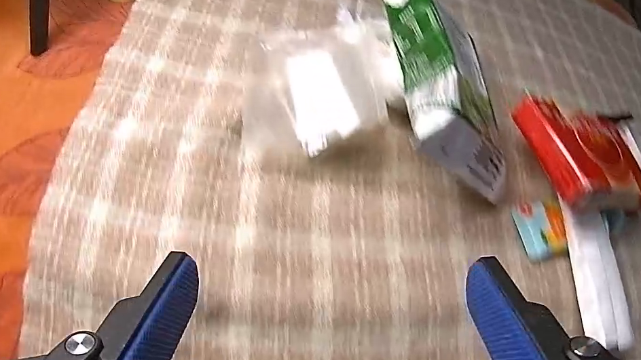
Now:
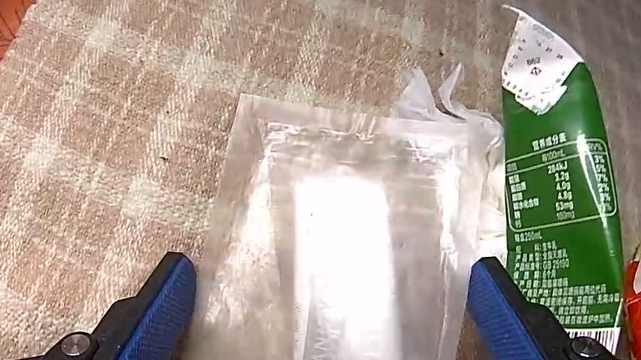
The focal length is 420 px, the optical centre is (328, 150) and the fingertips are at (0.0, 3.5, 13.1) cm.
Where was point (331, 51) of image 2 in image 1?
[300, 12]
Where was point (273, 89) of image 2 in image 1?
[272, 30]
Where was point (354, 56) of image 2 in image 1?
[312, 14]
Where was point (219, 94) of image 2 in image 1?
[245, 34]
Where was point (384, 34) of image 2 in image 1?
[327, 4]
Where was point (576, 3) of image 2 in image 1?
out of view
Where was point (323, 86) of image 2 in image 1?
[297, 26]
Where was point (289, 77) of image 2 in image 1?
[279, 24]
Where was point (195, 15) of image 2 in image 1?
[226, 3]
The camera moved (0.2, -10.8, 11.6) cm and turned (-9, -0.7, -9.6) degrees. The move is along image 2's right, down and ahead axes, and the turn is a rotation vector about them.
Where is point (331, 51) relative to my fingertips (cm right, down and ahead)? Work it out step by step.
Match in image 1: (300, 12)
Lens distortion: too large to triangulate
Depth by eye ≈ 15.6 cm
Right of the camera = (x - centre x) × depth / focal length = (331 - 328) × 15.6 / 420 = 0.1 cm
Down from the camera = (y - centre y) × depth / focal length = (51 - 150) × 15.6 / 420 = -3.7 cm
Offset = (right, down, depth) - fingertips = (0.1, -3.7, 15.6) - (0.0, 3.5, 13.1) = (0.1, -7.2, 2.5) cm
Between the fingers? no
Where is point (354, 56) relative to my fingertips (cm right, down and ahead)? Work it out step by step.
Match in image 1: (312, 14)
Lens distortion: too large to triangulate
Depth by eye ≈ 15.8 cm
Right of the camera = (x - centre x) × depth / focal length = (354 - 328) × 15.8 / 420 = 1.0 cm
Down from the camera = (y - centre y) × depth / focal length = (56 - 150) × 15.8 / 420 = -3.5 cm
Offset = (right, down, depth) - fingertips = (1.0, -3.5, 15.8) - (0.0, 3.5, 13.1) = (1.0, -7.0, 2.7) cm
Between the fingers? no
